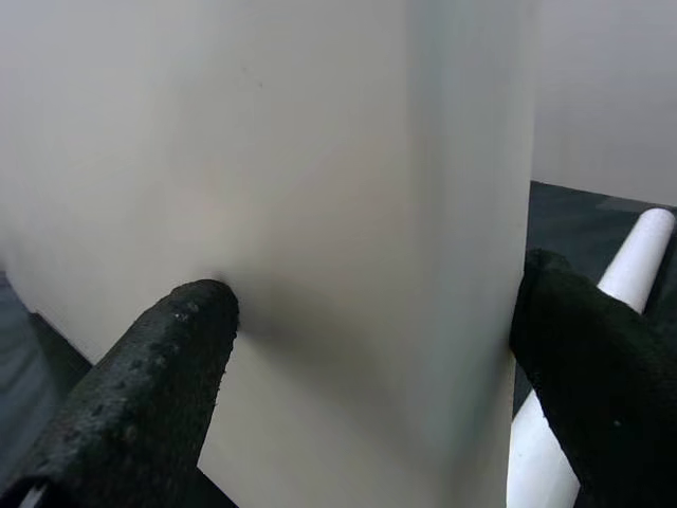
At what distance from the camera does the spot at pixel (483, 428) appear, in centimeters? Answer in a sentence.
The range from the camera to the spot at pixel (483, 428) is 8.5 centimeters.
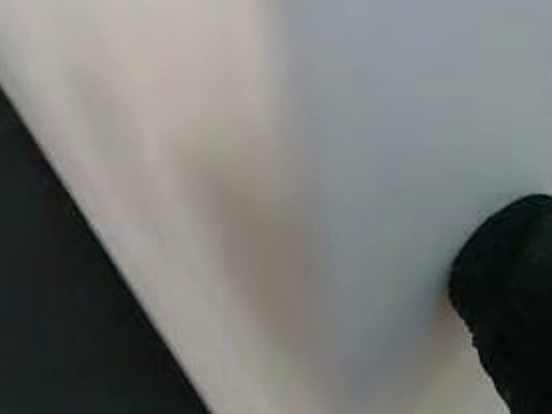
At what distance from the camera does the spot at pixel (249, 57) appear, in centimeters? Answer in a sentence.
The range from the camera to the spot at pixel (249, 57) is 8.0 centimeters.
